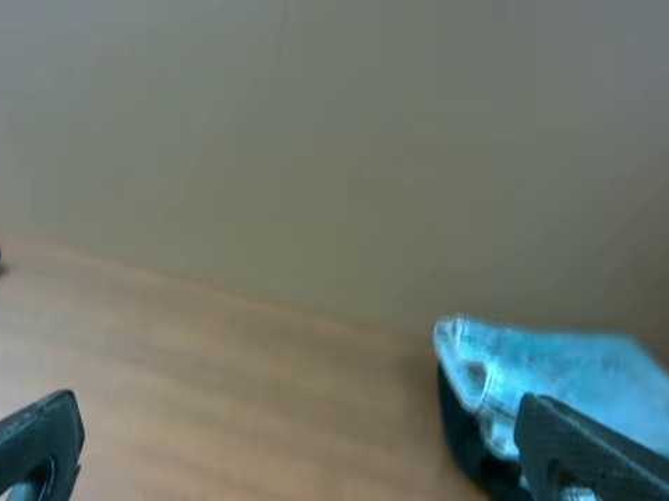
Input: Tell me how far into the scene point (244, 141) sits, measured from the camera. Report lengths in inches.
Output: around 23.3 in
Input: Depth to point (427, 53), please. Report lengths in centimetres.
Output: around 51.6 cm
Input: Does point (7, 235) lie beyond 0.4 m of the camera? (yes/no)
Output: yes
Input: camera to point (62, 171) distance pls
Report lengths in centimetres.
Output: around 66.4 cm
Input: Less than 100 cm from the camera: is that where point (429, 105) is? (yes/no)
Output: yes
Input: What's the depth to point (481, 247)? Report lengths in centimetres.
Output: around 57.9 cm
